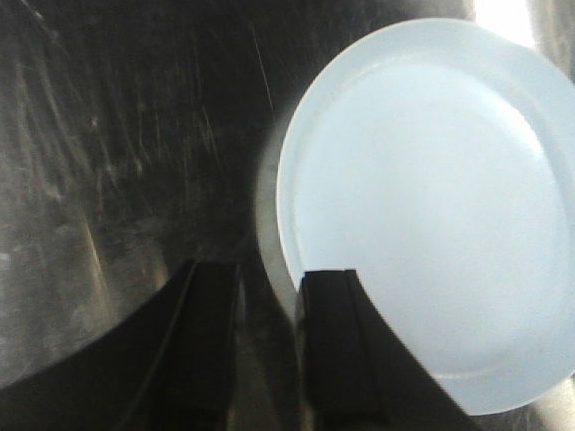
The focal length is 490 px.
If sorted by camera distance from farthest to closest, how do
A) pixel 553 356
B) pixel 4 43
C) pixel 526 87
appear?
pixel 526 87, pixel 553 356, pixel 4 43

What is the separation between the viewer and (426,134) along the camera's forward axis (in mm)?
262

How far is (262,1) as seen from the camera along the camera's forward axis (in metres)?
0.243

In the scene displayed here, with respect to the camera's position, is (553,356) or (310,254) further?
(553,356)

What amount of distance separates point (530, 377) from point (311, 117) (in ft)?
0.541

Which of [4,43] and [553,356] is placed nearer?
[4,43]

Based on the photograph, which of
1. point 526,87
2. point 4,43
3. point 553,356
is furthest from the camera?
point 526,87

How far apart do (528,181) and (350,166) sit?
0.339 ft

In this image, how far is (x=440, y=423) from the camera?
0.069 metres

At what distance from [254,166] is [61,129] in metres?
0.087

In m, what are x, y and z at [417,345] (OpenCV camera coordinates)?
(0.062, 0.062, 0.243)

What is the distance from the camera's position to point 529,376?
0.823 feet

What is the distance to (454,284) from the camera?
0.254m

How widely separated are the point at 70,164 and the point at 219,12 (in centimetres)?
10.2

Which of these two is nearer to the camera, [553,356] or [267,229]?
[267,229]

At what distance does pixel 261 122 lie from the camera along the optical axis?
0.772 ft

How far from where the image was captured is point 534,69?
0.904ft

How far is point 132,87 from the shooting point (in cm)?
22.1

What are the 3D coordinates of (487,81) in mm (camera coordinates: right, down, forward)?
(111, -74, 276)

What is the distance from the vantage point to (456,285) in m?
0.254

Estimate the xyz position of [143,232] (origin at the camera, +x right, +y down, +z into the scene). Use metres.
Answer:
(-0.063, 0.008, 0.216)

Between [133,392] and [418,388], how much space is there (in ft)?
0.136

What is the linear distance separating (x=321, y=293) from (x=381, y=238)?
0.151 metres
